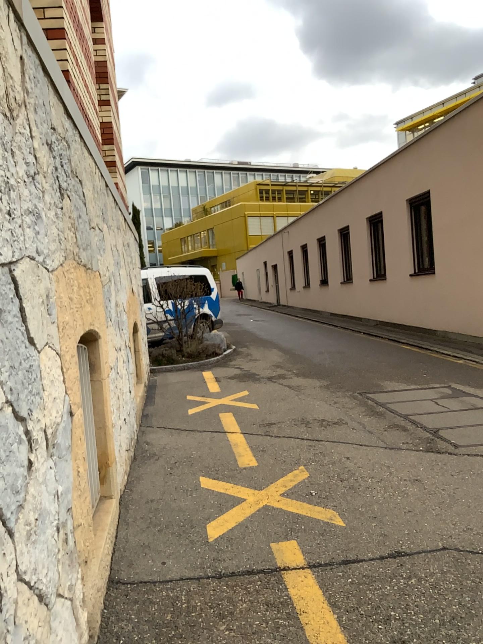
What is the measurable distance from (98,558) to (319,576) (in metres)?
1.06

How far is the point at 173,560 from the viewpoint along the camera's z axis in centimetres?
280

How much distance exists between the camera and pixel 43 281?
1.76m

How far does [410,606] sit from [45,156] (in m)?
2.40

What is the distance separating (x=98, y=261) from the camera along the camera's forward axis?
3.44 metres

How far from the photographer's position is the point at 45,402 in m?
1.78

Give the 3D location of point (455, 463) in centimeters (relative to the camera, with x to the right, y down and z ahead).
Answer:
(159, 110, 398)

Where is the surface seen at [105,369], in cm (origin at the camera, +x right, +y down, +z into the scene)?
(-82, 34, 328)

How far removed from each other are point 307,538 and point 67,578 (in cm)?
152

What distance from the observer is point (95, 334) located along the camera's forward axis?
312cm

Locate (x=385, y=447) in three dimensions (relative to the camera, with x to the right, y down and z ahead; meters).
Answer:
(1.18, 1.09, 4.40)

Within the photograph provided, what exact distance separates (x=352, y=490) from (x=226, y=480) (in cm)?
90

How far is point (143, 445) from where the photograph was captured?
4.74 m

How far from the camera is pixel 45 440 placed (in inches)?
68.5

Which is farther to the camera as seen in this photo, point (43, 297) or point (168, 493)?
point (168, 493)

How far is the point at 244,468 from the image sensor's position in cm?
411

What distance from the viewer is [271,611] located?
233 cm

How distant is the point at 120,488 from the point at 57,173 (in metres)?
2.32

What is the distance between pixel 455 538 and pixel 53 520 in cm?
216
